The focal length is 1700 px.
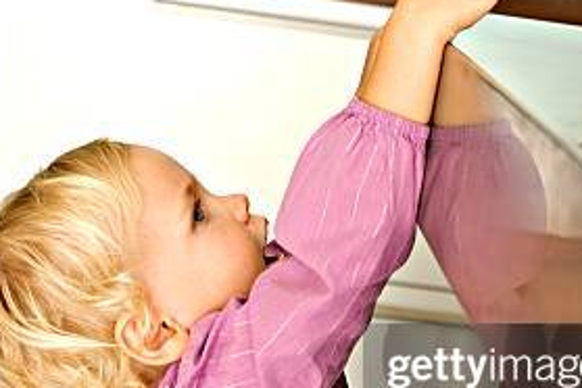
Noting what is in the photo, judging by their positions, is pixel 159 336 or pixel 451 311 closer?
pixel 159 336

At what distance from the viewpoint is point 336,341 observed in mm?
1087

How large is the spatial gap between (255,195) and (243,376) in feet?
4.01

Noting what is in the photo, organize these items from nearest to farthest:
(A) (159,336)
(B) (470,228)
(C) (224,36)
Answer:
(B) (470,228), (A) (159,336), (C) (224,36)

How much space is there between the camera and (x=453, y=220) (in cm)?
87

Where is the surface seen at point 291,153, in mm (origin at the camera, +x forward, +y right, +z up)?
(2324, 0, 55)

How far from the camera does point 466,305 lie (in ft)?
2.66

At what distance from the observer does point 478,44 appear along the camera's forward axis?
1.00m

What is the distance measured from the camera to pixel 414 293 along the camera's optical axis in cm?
237

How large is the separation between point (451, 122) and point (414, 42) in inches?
3.1

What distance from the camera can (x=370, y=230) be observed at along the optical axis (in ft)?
3.41

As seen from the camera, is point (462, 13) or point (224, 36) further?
point (224, 36)

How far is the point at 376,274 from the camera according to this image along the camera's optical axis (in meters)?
1.06

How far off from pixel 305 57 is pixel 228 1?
13 centimetres

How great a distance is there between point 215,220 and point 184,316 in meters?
0.08

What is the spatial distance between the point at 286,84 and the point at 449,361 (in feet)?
5.04

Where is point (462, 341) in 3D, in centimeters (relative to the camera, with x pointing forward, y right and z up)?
(77, 8, -7)

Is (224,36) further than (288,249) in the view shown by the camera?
Yes

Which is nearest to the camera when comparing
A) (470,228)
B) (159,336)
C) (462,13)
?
(470,228)

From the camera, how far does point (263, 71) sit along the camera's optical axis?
2.29 metres

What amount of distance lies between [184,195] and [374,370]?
0.50m

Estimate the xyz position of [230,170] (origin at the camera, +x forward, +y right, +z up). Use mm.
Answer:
(2323, -83, 33)

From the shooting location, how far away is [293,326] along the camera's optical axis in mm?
1069
